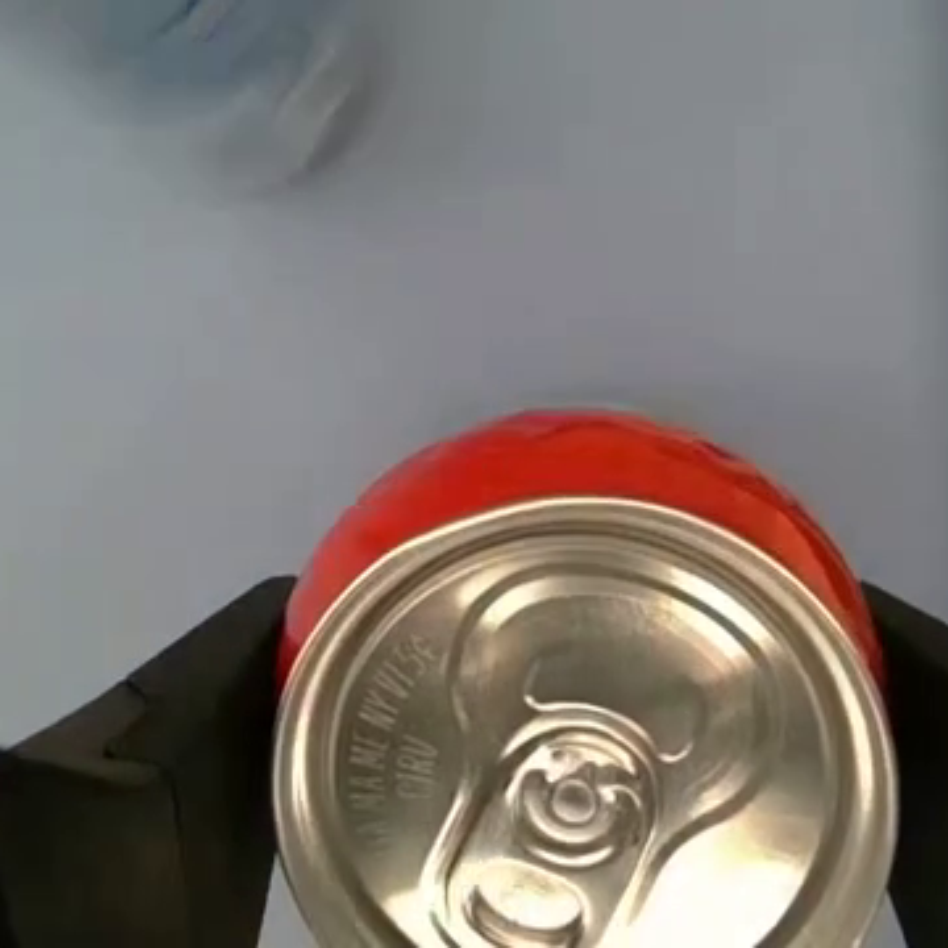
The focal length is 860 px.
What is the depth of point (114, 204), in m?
0.190
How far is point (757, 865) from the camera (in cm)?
8.6
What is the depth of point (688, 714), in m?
0.087
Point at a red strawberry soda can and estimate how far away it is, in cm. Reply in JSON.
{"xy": [591, 767], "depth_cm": 8.7}
